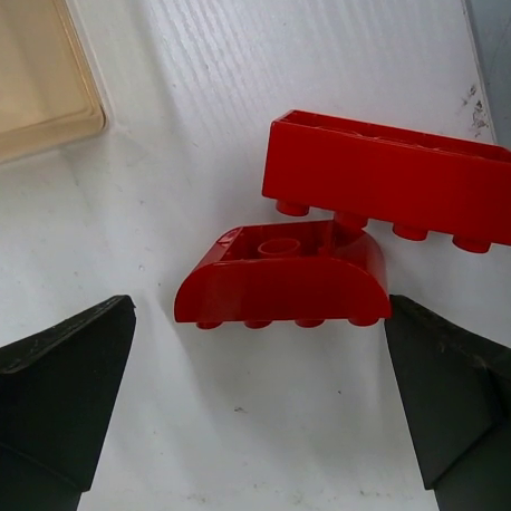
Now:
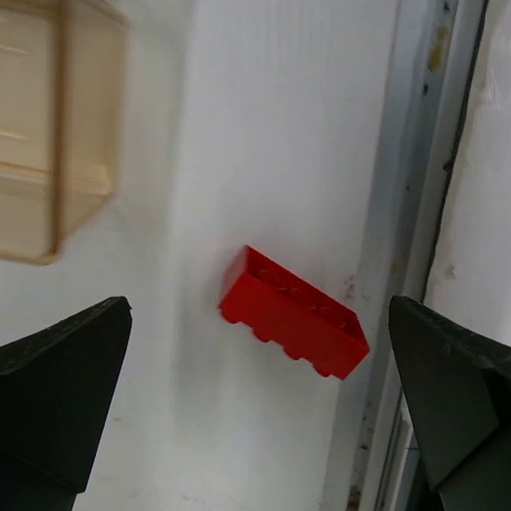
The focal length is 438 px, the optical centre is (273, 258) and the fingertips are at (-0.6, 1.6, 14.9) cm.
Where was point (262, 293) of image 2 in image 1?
[325, 147]
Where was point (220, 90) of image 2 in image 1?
out of view
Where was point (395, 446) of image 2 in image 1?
out of view
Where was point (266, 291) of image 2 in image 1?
[329, 142]
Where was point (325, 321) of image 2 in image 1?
[446, 157]
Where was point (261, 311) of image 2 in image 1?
[335, 178]
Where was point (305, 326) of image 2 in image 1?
[411, 174]
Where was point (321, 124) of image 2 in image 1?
out of view
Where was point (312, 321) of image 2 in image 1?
[425, 165]
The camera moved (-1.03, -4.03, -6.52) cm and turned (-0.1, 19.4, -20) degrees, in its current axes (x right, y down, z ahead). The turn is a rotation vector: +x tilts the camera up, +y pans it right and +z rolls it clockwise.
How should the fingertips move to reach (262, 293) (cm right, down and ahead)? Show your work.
Match in image 1: (325, 147)
Lens distortion: small
Without the rotation = (325, 147) rotated by (0.1, -19.4, 20) degrees = (214, 145)
Disparity in y = 145 - 293 = -148 px
Pixels from centre = 145 - 258 = -113 px
Depth = (focal length * move down - pixels from centre * move ahead) / disparity = (438 * (-4.03) - (-113) * (-6.52)) / (-148) = (-1765.14 - 736.76) / (-148) = -2501.9 / (-148) = 16.9 cm
Right of the camera = (x - centre x) * depth / focal length = (262 - 273) * 16.9 / 438 = -0.4 cm
Down from the camera = (y - centre y) * depth / focal length = (293 - 258) * 16.9 / 438 = 1.4 cm
From the fingertips = (right, down, depth) - fingertips = (-0.4, 1.4, 16.9) - (-0.6, 1.6, 14.9) = (0.2, -0.2, 2.0) cm
Between the fingers? maybe
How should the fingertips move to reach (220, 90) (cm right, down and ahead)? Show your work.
Match in image 1: out of view, so can't triangulate
Depth by eye ~ 17.0 cm
Right of the camera = (x - centre x) * depth / focal length = (220 - 273) * 17.0 / 438 = -2.1 cm
Down from the camera = (y - centre y) * depth / focal length = (90 - 258) * 17.0 / 438 = -6.5 cm
From the fingertips = (right, down, depth) - fingertips = (-2.1, -6.5, 17.0) - (-0.6, 1.6, 14.9) = (-1.5, -8.1, 2.1) cm
Between the fingers? no
